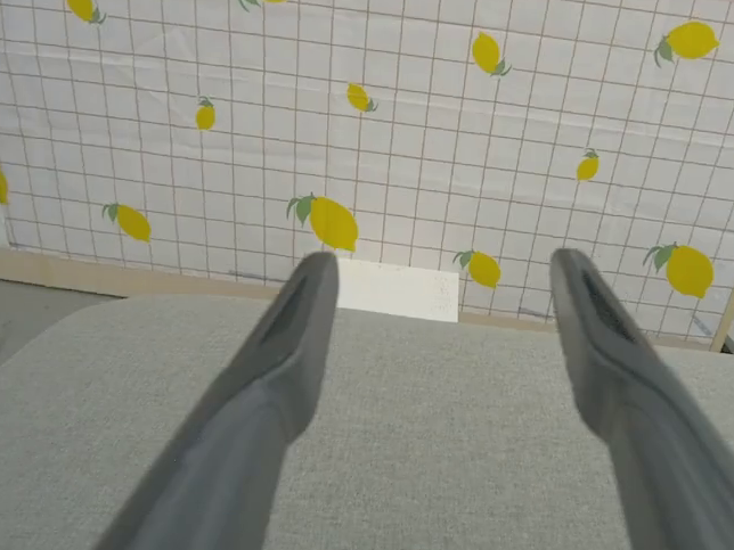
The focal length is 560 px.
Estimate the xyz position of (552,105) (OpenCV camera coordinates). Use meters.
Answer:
(0.272, -0.252, 0.790)

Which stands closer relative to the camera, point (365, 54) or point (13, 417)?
point (13, 417)

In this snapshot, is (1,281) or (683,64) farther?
(1,281)

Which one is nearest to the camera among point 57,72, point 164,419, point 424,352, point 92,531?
point 92,531

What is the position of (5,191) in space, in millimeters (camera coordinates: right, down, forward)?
(-619, -145, 1001)

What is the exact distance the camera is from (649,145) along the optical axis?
0.793m

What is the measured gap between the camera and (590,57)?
75.0cm

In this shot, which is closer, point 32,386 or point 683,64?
point 32,386

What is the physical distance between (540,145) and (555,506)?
0.649 metres

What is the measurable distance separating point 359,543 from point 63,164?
0.909m

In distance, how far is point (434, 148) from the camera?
2.787ft

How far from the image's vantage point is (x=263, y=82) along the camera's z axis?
840 millimetres

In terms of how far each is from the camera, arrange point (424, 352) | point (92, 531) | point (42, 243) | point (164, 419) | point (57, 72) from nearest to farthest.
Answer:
point (92, 531)
point (164, 419)
point (424, 352)
point (57, 72)
point (42, 243)

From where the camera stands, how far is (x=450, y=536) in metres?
0.263

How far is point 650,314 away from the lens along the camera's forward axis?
0.923 m

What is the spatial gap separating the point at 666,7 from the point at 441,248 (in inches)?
19.15

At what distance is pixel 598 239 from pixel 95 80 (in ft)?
2.723

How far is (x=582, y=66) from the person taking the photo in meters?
0.758

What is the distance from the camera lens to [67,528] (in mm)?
269

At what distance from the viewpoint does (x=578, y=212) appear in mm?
860

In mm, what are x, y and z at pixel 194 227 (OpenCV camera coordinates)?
(-292, -84, 980)

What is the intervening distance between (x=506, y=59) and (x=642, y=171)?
0.891ft

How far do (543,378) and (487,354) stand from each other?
0.043m
